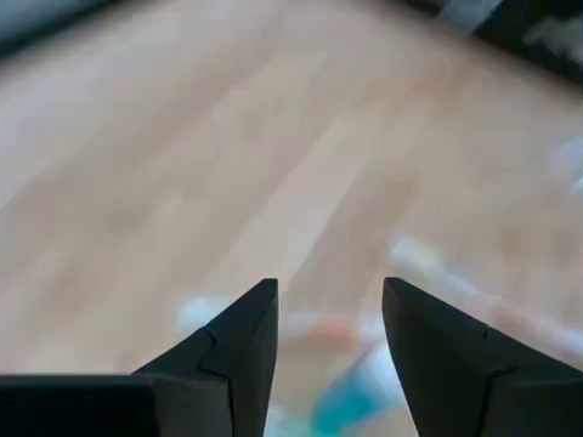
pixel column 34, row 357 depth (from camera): 0.211 m
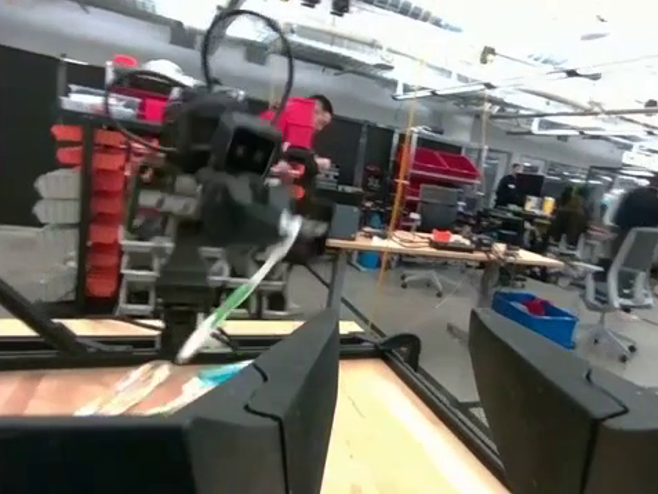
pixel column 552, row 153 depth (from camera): 5.661 m
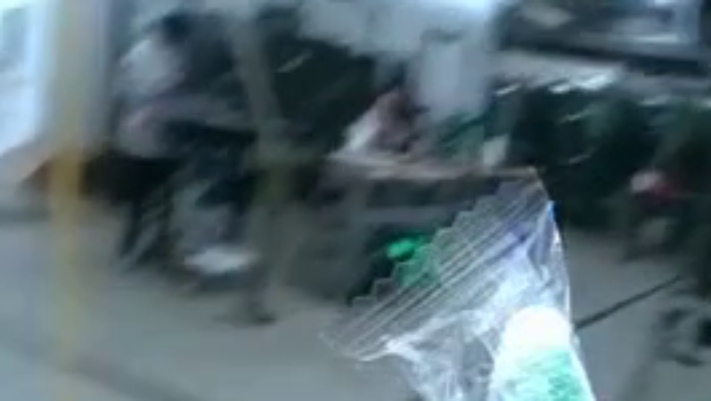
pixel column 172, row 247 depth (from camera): 5.153 m
